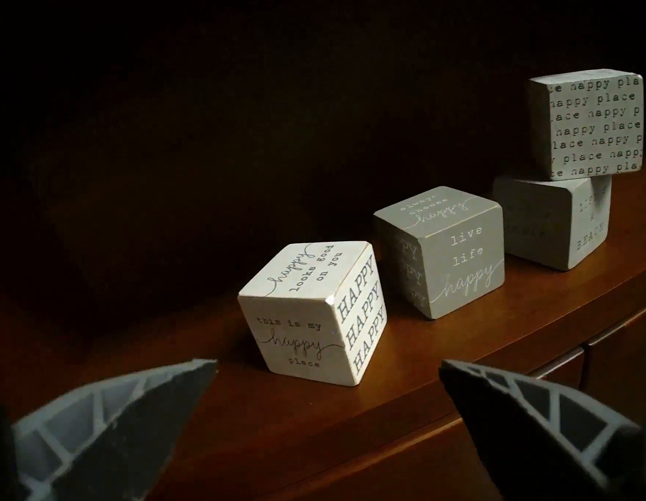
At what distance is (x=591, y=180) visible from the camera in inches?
10.64

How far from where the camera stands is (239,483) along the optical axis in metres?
0.22

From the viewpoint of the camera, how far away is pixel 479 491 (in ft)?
1.00

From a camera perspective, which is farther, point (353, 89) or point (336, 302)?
point (353, 89)

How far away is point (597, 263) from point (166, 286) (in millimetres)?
482

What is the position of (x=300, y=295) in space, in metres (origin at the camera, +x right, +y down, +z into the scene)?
(-0.014, 0.028, 0.227)

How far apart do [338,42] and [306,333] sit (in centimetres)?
35.1

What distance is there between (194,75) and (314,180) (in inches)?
7.31

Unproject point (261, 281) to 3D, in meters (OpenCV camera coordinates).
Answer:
(-0.044, 0.022, 0.258)

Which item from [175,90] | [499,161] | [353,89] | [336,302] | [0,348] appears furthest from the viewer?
[499,161]

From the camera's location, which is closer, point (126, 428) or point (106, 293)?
point (126, 428)

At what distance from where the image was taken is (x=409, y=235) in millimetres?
264

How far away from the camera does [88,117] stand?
37.5 cm

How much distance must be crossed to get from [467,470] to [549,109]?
300 millimetres

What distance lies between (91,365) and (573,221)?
0.48m

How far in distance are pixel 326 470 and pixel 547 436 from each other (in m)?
0.21

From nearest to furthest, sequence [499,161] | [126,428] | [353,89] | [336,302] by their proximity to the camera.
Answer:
1. [126,428]
2. [336,302]
3. [353,89]
4. [499,161]

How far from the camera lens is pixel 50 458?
0.06 meters

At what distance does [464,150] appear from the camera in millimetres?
500

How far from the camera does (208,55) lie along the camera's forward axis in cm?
38.6

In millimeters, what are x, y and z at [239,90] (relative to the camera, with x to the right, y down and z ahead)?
(-96, -184, 408)

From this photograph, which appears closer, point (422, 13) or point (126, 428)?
point (126, 428)

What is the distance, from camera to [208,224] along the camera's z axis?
1.482 ft
